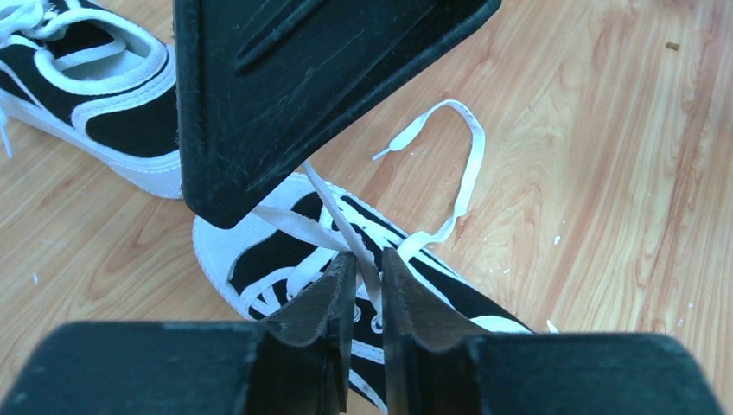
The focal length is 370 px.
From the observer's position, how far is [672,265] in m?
0.264

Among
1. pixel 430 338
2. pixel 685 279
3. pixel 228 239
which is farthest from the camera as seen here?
pixel 685 279

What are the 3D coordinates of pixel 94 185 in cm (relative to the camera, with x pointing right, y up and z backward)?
(-18.7, 1.7, -24.8)

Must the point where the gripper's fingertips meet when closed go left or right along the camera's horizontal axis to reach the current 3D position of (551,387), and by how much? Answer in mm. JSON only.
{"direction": "right", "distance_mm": 17}

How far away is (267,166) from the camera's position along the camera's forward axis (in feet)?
0.279

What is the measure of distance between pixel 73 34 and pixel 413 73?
0.256 m

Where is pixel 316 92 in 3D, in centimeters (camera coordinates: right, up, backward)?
(-1.2, 2.6, -8.2)

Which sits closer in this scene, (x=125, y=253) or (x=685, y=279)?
(x=125, y=253)

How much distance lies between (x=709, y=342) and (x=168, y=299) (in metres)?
0.348

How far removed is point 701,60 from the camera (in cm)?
35.0

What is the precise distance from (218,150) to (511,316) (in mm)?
149

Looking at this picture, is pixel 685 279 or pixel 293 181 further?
pixel 685 279

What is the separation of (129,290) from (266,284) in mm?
103

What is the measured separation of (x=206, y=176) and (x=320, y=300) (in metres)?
0.039

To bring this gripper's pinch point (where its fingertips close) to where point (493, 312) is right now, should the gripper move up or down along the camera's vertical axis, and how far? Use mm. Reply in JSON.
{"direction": "down", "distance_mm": 29}

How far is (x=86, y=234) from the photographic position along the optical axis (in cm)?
23.5

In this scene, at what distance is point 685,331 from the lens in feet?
0.807

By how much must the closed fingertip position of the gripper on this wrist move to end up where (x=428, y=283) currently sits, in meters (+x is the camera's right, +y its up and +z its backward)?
(0.028, -0.018, -0.034)

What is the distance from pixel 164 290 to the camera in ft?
0.744

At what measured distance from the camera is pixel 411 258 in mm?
194

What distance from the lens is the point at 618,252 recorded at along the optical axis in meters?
0.264

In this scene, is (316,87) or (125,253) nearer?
(316,87)

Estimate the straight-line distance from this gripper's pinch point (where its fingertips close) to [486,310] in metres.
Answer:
0.065

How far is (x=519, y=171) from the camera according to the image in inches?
11.14

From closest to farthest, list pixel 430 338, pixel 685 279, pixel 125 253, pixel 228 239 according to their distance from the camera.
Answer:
pixel 430 338, pixel 228 239, pixel 125 253, pixel 685 279

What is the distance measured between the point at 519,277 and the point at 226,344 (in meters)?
0.246

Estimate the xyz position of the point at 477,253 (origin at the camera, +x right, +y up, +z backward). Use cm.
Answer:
(7.1, -2.9, -25.4)
